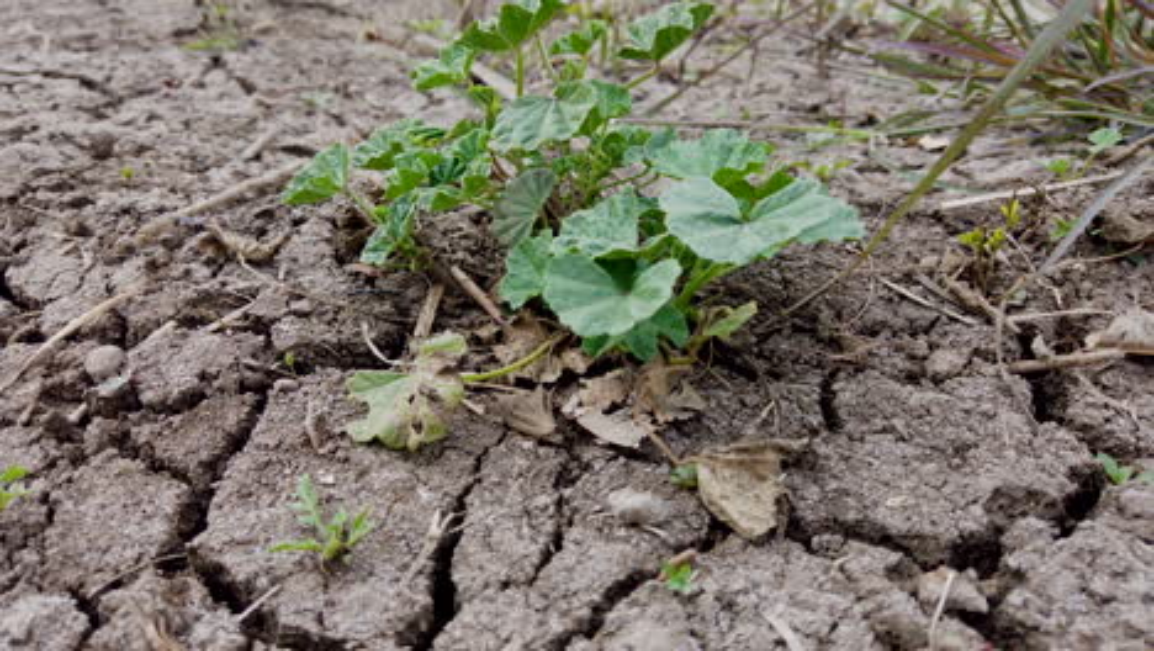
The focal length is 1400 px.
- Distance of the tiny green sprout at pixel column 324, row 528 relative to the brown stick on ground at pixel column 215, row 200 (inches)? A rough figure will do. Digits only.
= 9
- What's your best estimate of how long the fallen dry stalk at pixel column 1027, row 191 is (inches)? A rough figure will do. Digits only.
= 3
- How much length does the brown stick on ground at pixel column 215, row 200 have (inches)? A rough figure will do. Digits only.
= 3
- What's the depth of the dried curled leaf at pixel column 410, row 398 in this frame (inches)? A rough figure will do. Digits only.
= 20
